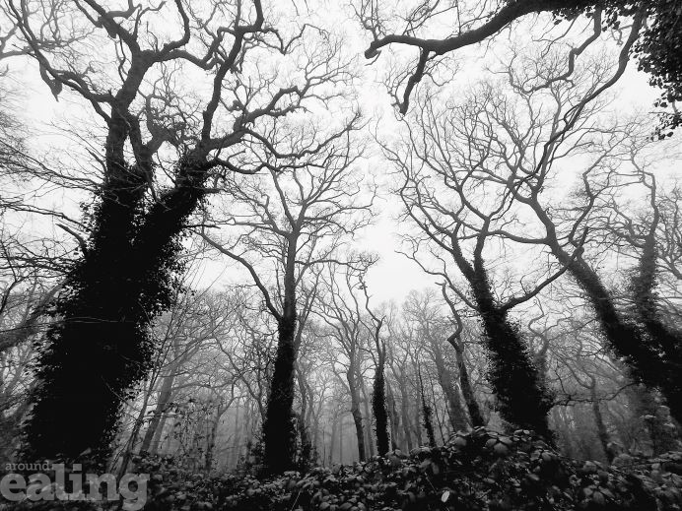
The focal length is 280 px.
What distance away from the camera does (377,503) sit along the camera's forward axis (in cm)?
271

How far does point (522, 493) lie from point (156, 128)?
9019mm

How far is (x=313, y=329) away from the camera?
18484 millimetres

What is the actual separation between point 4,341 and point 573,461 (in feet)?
43.3

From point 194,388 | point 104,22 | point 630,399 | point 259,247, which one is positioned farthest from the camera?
point 194,388

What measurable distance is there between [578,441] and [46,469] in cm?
2608

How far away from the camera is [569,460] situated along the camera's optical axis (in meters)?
2.45

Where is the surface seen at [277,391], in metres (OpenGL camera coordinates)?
(-2.19, -4.67, -9.45)

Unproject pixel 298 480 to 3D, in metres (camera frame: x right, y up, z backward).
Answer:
(-0.50, -2.62, -3.20)

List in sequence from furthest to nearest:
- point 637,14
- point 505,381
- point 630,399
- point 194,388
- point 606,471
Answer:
point 194,388
point 630,399
point 505,381
point 637,14
point 606,471

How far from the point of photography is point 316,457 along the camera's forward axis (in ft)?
46.7

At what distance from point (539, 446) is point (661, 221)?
1837cm

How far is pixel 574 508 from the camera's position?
7.18 feet

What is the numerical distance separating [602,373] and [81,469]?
30043mm

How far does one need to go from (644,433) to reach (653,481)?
2093 cm

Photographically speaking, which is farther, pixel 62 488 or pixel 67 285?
pixel 67 285

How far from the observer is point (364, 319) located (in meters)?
21.4

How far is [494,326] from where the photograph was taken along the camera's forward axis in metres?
9.98

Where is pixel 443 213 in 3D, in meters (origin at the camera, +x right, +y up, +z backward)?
(4.53, 1.87, -12.11)

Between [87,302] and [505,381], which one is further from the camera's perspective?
[505,381]

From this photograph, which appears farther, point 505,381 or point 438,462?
point 505,381

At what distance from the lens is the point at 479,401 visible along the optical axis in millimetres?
24188

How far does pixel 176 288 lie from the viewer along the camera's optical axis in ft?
22.2
